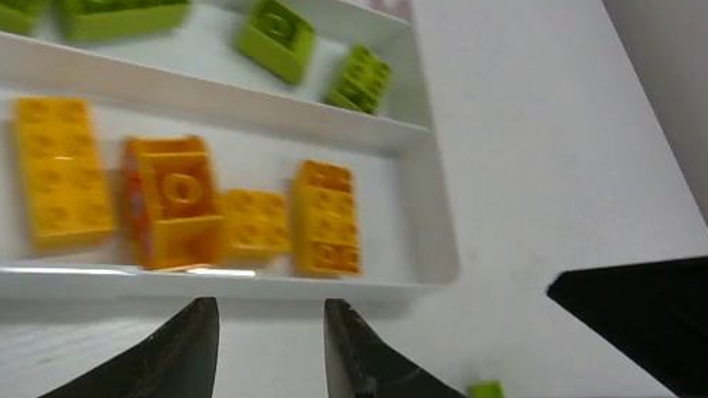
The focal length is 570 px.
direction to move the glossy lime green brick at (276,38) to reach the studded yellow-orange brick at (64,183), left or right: left
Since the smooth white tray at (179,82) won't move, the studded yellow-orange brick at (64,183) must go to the right in the image to meet it.
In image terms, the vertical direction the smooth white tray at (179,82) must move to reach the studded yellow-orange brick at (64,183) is down.
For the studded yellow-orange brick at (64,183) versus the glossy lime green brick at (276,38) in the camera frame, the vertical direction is down.
